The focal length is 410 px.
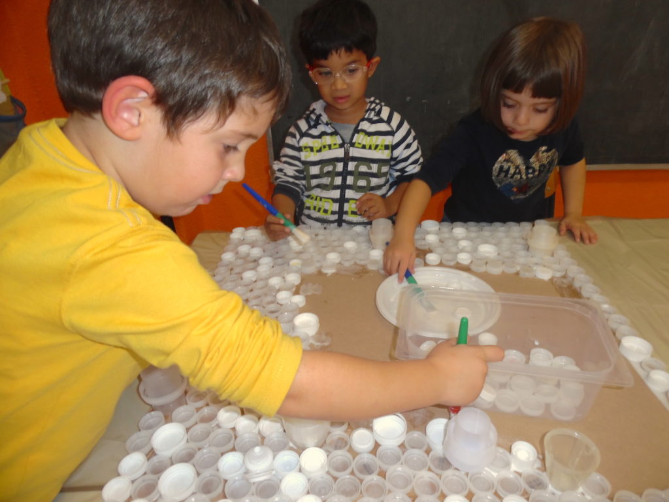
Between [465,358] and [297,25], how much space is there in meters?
1.44

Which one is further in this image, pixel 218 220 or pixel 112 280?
pixel 218 220

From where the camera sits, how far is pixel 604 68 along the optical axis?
1.58 meters

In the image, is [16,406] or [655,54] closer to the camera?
[16,406]

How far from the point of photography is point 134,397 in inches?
25.1

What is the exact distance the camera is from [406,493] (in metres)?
0.48

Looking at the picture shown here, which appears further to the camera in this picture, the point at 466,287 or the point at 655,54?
the point at 655,54

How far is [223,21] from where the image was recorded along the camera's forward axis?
446 millimetres

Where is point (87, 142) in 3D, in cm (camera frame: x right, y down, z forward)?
(-30, -13, 50)

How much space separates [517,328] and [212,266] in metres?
0.64

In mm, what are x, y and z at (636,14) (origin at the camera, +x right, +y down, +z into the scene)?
(1096, -859, 1496)

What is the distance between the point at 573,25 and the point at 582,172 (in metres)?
0.44

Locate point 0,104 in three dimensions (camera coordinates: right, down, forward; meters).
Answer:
(-1.02, -0.45, 1.25)

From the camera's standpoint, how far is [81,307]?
0.43 metres

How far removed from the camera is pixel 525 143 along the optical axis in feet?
4.05

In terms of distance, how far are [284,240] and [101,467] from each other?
60 cm

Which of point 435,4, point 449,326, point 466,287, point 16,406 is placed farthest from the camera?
point 435,4

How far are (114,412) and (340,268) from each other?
1.62 ft

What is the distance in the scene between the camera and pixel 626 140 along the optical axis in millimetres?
1709

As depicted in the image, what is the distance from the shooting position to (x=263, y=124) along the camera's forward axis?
53 centimetres

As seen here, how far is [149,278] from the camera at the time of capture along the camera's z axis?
16.5 inches

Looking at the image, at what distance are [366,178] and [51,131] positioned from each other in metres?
0.98

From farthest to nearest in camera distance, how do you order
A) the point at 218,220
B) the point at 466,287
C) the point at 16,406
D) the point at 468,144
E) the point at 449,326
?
the point at 218,220
the point at 468,144
the point at 466,287
the point at 449,326
the point at 16,406
